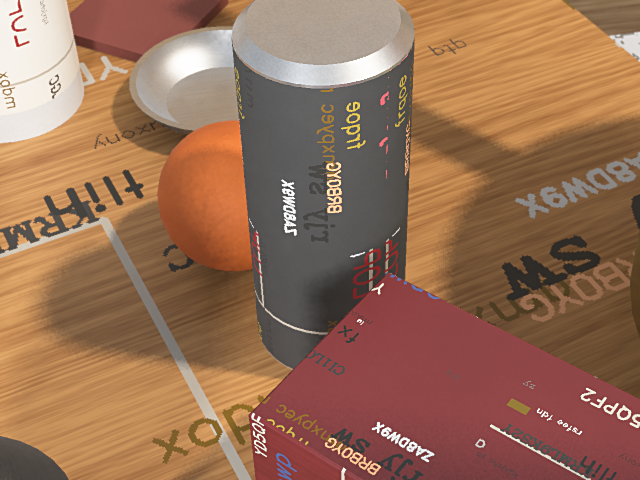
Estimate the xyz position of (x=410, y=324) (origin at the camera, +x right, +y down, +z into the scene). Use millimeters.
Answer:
(25, 23, 323)

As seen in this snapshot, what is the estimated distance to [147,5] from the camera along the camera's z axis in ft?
1.888

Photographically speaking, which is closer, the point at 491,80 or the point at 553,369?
the point at 553,369

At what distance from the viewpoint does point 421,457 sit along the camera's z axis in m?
0.291

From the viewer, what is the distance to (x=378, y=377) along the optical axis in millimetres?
309

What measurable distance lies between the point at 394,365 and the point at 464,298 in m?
0.130

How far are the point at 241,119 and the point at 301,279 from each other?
0.057 meters

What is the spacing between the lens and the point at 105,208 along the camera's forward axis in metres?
0.477

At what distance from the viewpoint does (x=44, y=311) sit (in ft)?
1.433

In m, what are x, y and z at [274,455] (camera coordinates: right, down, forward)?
(-0.012, 0.057, 0.307)

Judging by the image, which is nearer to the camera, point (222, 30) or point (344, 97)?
point (344, 97)

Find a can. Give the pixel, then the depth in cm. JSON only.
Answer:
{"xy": [322, 158], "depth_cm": 33.6}

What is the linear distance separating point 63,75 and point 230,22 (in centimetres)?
10.1

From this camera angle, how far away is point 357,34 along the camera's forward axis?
12.91 inches

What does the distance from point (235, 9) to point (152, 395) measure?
244 millimetres

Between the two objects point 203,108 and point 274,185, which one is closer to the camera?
point 274,185

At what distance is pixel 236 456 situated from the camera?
387 millimetres

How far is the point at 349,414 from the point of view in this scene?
0.301 metres
